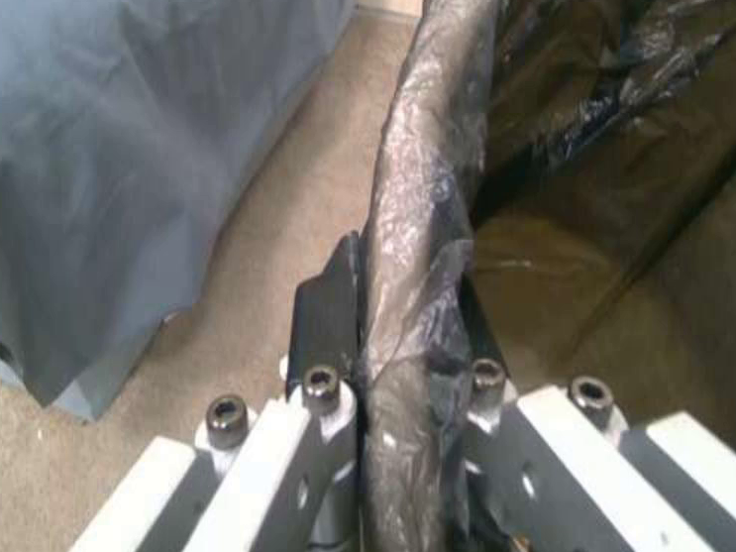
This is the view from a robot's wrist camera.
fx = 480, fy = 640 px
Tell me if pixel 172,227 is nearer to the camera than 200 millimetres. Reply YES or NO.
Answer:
NO.
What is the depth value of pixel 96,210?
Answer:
Pixel 96,210 sits about 318 millimetres away.
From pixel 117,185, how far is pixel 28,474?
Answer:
Roughly 260 millimetres in a straight line.
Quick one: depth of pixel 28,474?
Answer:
Close to 434 millimetres.
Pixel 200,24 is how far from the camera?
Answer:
Estimated at 397 millimetres.
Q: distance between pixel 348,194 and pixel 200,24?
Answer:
~316 millimetres
